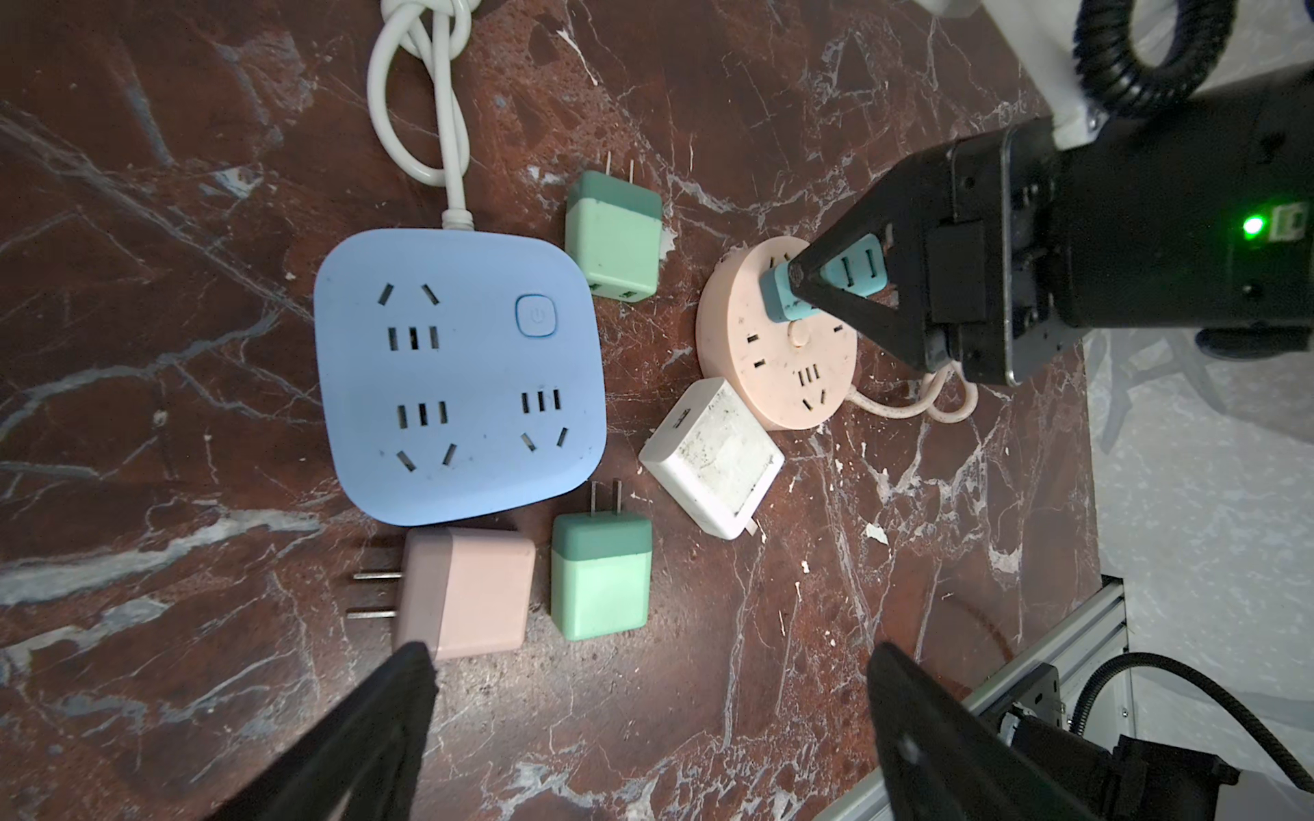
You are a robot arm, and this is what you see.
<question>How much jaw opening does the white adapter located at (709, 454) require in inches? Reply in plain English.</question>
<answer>For the white adapter located at (709, 454), the width is 2.5 inches.</answer>
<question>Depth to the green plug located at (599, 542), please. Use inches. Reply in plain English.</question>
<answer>From where the picture was taken, the green plug located at (599, 542) is about 7.8 inches away.</answer>
